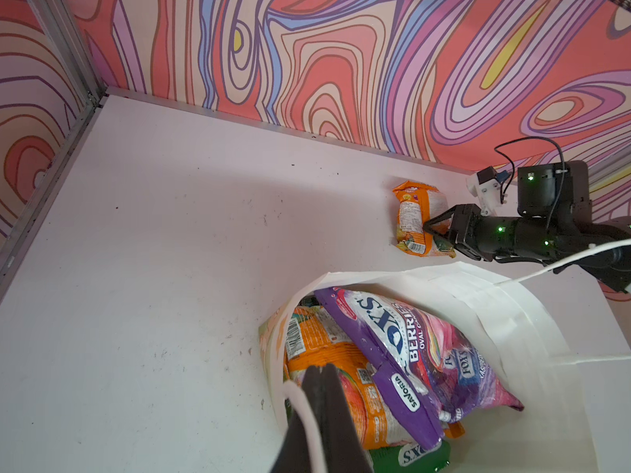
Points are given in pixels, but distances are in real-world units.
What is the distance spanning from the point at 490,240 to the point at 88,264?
1.948ft

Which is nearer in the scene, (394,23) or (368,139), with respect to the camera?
(394,23)

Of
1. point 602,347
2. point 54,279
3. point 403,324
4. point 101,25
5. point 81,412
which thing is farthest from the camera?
point 602,347

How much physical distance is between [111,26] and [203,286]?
1.432 ft

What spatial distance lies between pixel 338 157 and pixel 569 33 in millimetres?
442

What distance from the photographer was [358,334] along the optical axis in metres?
0.214

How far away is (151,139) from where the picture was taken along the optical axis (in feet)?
1.563

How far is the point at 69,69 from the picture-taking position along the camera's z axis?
0.461 meters

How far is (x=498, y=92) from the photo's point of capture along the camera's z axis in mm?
542

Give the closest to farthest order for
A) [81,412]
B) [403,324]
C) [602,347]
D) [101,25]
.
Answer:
1. [403,324]
2. [81,412]
3. [101,25]
4. [602,347]

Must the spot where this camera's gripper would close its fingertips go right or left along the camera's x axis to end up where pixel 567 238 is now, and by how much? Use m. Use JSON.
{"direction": "right", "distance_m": 0.314}

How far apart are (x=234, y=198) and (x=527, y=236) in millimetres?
459

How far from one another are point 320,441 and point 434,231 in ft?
1.631

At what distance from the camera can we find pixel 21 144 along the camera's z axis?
1.304 feet

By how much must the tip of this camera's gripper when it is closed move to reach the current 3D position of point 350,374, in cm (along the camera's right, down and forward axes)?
(2.8, 5.2, 11.5)

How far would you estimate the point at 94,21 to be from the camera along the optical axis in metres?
0.432

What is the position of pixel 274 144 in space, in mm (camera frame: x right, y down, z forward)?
(-85, -181, 550)

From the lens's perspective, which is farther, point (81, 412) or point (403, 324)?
point (81, 412)

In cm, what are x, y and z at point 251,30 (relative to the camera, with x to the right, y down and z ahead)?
(-10.9, -32.9, 44.7)

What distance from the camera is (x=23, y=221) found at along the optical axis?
0.400m

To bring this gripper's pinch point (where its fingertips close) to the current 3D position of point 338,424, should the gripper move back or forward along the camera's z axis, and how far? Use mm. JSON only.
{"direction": "back", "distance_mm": 27}

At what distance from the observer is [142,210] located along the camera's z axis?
1.374ft

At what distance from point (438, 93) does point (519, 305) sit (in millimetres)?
456

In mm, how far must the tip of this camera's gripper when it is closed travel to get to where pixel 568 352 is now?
252

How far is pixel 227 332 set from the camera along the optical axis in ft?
1.243

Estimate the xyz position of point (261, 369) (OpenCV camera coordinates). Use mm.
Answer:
(-75, 173, 371)

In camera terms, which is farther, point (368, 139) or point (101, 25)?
point (368, 139)
